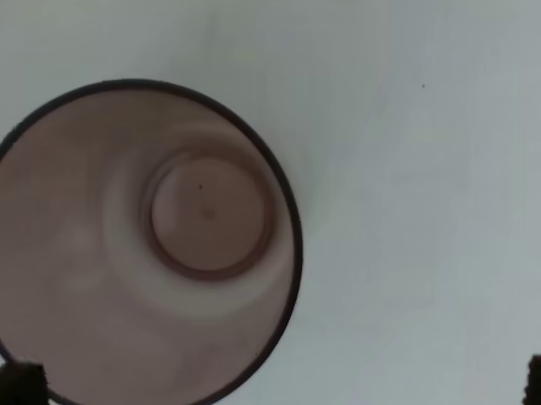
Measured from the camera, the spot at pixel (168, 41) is 21.3 cm away.
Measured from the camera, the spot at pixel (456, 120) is 21.6 cm away.
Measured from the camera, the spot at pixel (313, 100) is 21.8 cm away.
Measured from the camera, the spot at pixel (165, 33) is 21.3 cm away.
